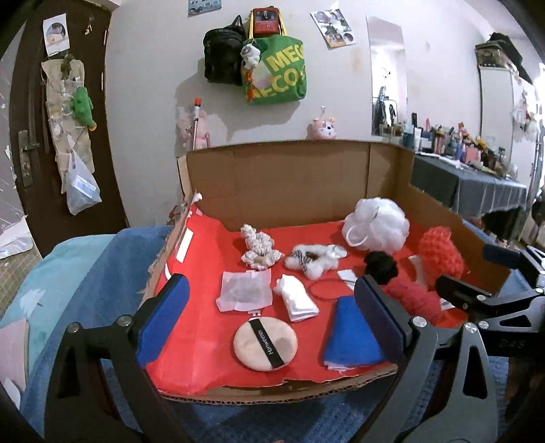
Operator: Given the folded blue cloth seen at <351, 336> and the cardboard box seen at <283, 177>, return the one farther from the camera. Answer in a sentence.
Robot: Of the folded blue cloth seen at <351, 336> and the cardboard box seen at <283, 177>, the camera is farther from the cardboard box.
Operator: How far is the black pompom seen at <382, 266> from me, looking through this camera (cm)? Answer in a sentence.
Robot: The image puts the black pompom seen at <382, 266> at a depth of 20.7 centimetres.
Operator: distance between the round powder puff seen at <265, 342> and the folded blue cloth seen at <351, 336> (cm)? Answer in a sentence.
Robot: The distance of the round powder puff seen at <265, 342> from the folded blue cloth seen at <351, 336> is about 7.3 centimetres.
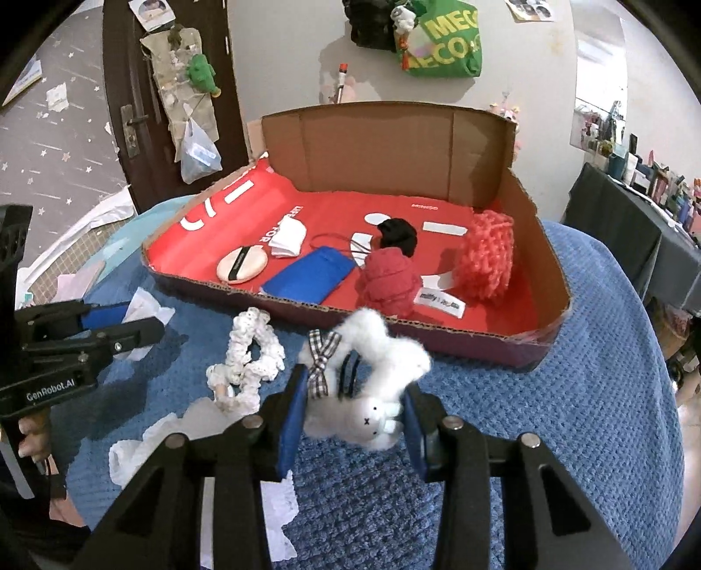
Operator: Given point <493, 468> and point <355, 535>, return the one farther from the camera. Answer in a sentence.
Robot: Of point <493, 468> and point <355, 535>, the camera is farther from point <355, 535>.
Operator: How far is the fluffy white bunny hair clip seen at <373, 386> from me, looking through this camera (cm)? Answer in a sentence.
Robot: The image puts the fluffy white bunny hair clip seen at <373, 386> at a depth of 10.3 centimetres.
Operator: distance between point <406, 422> and the fluffy white bunny hair clip seen at <373, 386> (cm)? Answer in a sentence.
Robot: The distance of point <406, 422> from the fluffy white bunny hair clip seen at <373, 386> is about 2.0 centimetres.
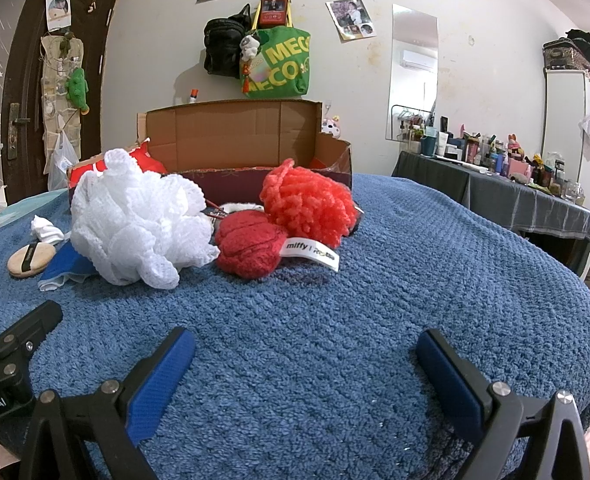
Operator: Given point <463, 56> and the white sponge seen at <137, 217>, return the one farther from the camera. Answer in a sentence.
Robot: Of point <463, 56> and the white sponge seen at <137, 217>, the camera is farther from point <463, 56>.
Operator: How far is point <132, 359> from me, looking through this camera (cm)? Answer in a sentence.
Robot: The image puts point <132, 359> at a depth of 8.7 centimetres.
Operator: distance between the white sponge seen at <137, 217> and point <132, 359> (cm)? Answer in a sentence.
Robot: The distance of the white sponge seen at <137, 217> from point <132, 359> is about 6.5 centimetres.
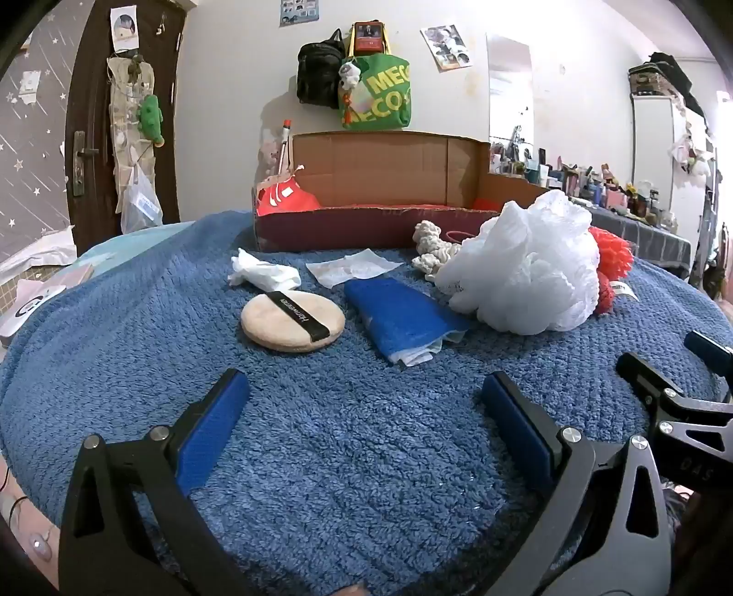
Operator: Given the small cream knitted toy seen at <433, 250> and the crumpled white tissue seen at <264, 273>, return the one farther from the camera. Answer in a sentence.
Robot: Of the small cream knitted toy seen at <433, 250> and the crumpled white tissue seen at <264, 273>, the camera is farther from the small cream knitted toy.
Operator: How far is point <174, 415> from me, looking through this camera (cm)? Answer in a sentence.
Robot: The image puts point <174, 415> at a depth of 8.3 centimetres.
Operator: distance between the small cream knitted toy seen at <433, 250> and the flat white wipe seen at <353, 270> (cm)? Answer in a sentence.
Robot: The distance of the small cream knitted toy seen at <433, 250> from the flat white wipe seen at <353, 270> is about 6.8 centimetres.
